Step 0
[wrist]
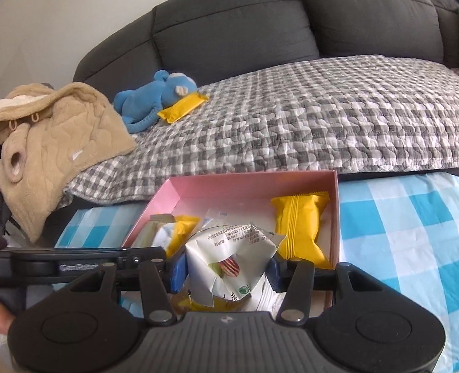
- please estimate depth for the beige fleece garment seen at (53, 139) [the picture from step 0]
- 59 centimetres.
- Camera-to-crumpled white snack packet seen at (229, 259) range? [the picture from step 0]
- 13 centimetres.
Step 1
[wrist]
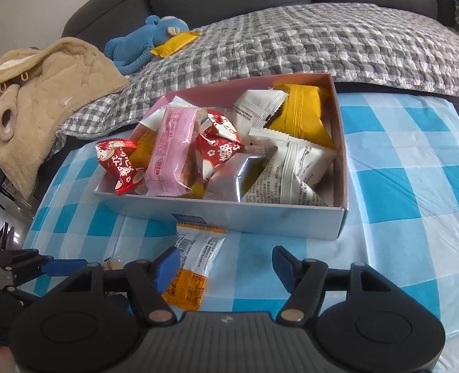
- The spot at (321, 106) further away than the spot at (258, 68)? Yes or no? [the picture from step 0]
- No.
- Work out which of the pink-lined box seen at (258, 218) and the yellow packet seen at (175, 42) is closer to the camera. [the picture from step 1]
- The pink-lined box.
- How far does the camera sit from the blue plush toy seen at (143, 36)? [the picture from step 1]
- 54 centimetres.
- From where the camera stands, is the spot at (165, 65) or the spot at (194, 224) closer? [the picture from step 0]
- The spot at (194, 224).
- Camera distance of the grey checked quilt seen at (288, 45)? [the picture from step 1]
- 29 centimetres.
